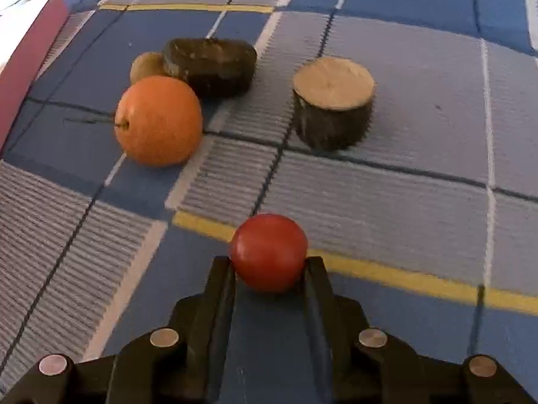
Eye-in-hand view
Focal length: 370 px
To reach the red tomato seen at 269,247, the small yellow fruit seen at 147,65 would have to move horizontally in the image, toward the right.
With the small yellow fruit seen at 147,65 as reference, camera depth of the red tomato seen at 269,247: closer.
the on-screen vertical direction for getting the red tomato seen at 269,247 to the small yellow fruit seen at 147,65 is up
